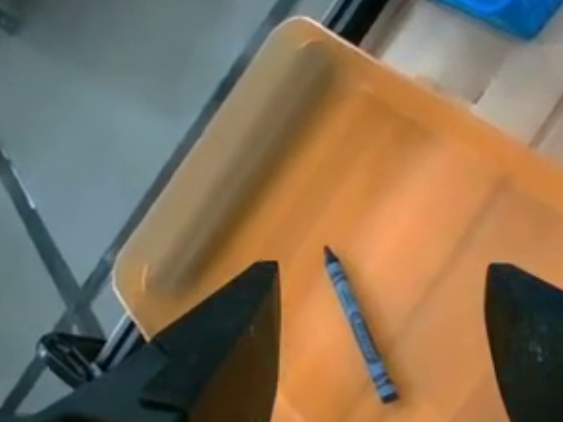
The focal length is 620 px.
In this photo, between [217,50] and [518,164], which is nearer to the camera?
[518,164]

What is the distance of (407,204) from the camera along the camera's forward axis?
328 millimetres

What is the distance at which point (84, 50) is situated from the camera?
2.278m

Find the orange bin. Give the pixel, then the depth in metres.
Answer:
(438, 253), 0.310 metres

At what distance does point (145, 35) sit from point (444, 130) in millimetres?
1925

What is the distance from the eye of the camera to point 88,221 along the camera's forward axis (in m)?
1.962

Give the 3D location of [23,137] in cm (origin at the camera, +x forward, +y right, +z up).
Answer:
(236.5, -95.9, 27.6)

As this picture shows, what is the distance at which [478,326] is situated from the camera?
0.945 ft

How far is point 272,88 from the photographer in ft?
1.134

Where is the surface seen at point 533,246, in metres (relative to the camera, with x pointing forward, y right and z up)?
(0.281, 0.118, -0.017)

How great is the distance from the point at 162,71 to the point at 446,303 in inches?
70.30

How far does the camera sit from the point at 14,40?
2.657m

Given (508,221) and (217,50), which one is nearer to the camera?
(508,221)

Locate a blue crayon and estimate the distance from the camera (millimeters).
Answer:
(358, 324), 319 millimeters

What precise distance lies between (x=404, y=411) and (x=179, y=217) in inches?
6.53

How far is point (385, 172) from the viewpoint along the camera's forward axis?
0.342m

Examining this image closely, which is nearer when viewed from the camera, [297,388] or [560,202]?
[560,202]

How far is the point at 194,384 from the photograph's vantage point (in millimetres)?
65

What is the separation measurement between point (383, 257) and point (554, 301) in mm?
245
